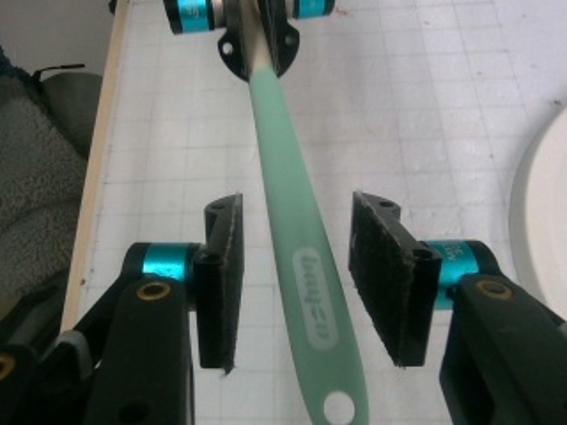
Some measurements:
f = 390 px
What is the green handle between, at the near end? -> Two black gripper jaws
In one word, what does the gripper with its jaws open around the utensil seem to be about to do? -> Grasp
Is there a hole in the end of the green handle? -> Yes, there is
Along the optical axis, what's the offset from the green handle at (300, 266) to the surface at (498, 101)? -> Around 5.0 inches deeper.
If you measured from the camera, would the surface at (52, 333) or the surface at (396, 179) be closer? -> The surface at (396, 179), it seems.
